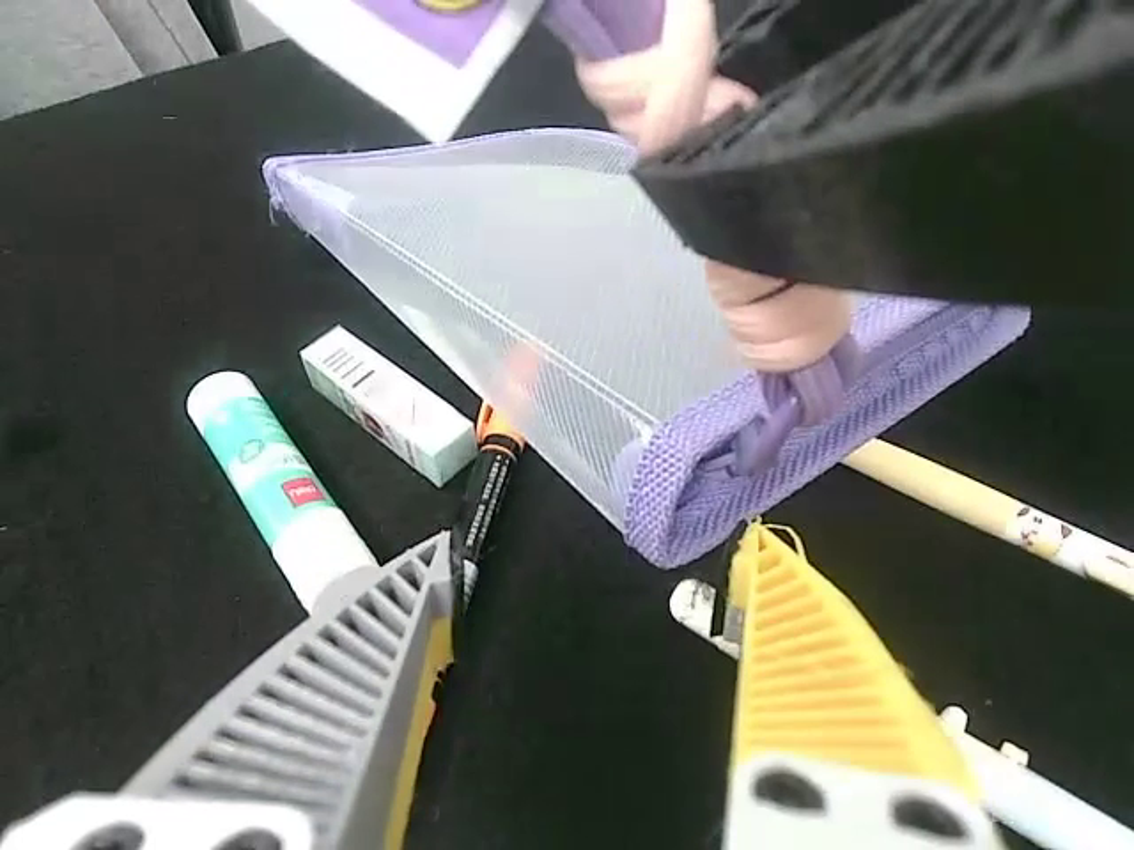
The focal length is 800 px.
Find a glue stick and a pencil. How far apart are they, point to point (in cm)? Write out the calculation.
Glue stick: pixel (268, 475), depth ≈ 20.8 cm
Pencil: pixel (975, 505), depth ≈ 21.8 cm
Offset in the image plane ≈ 18.7 cm
Depth offset = 21.8 − 20.8 = 1.0 cm
Distance = √(offset in the image plane² + depth offset²) = √(18.7² + 1.0²) = 18.7 cm
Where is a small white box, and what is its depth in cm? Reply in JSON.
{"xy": [387, 404], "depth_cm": 22.6}
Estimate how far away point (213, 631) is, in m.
0.205
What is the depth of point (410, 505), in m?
0.228
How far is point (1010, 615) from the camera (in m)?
0.204
